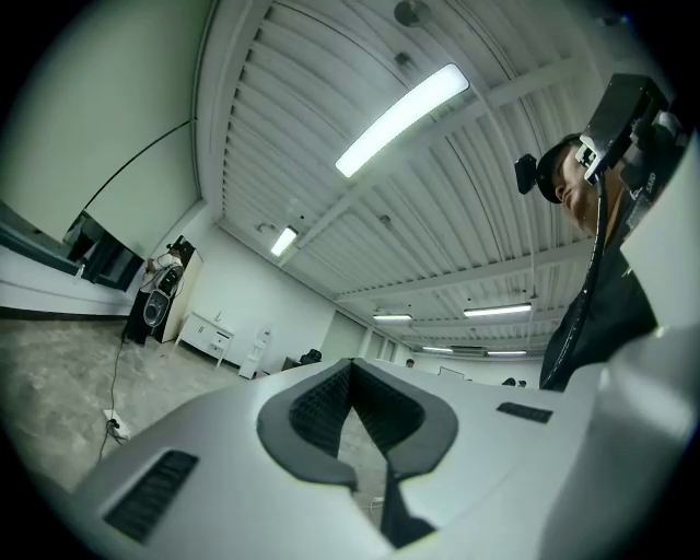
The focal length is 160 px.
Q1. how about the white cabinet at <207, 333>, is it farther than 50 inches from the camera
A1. Yes

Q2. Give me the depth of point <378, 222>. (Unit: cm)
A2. The depth is 219.3 centimeters.

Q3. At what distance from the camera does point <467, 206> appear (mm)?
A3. 1511 millimeters, roughly.

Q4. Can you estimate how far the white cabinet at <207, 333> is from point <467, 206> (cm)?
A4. Straight line: 475.0 centimeters.

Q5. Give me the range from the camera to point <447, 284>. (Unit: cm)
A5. It's roughly 247.2 centimeters from the lens.

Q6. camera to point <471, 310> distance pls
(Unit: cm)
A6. I'd say 264.6 centimeters.

